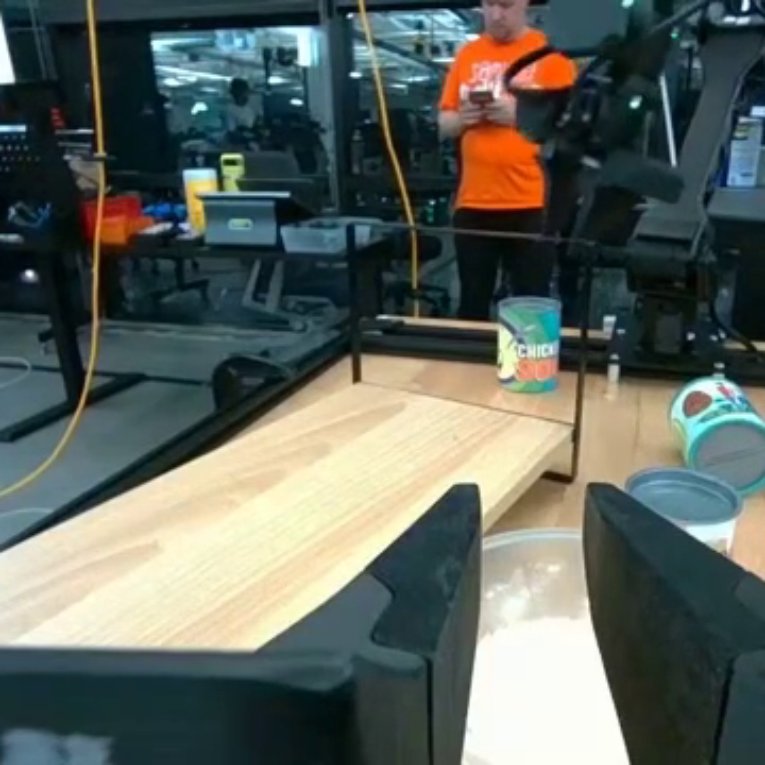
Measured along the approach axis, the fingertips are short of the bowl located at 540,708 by 5.3 inches.
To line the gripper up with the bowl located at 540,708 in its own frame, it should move 0.9 inches right and 6.9 inches down.
